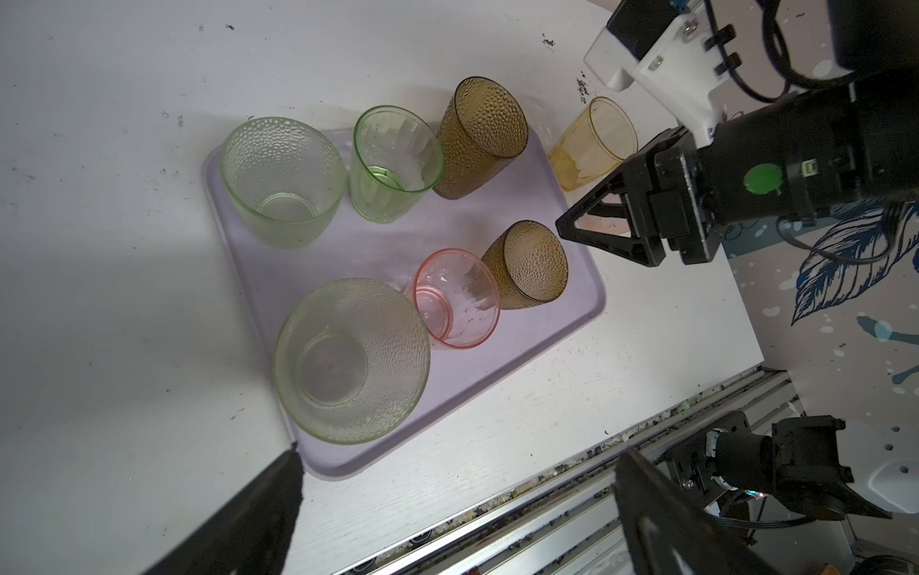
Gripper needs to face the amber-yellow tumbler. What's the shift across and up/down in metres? right by 0.161 m, then up by 0.053 m
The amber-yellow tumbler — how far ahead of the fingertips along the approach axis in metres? approx. 0.340 m
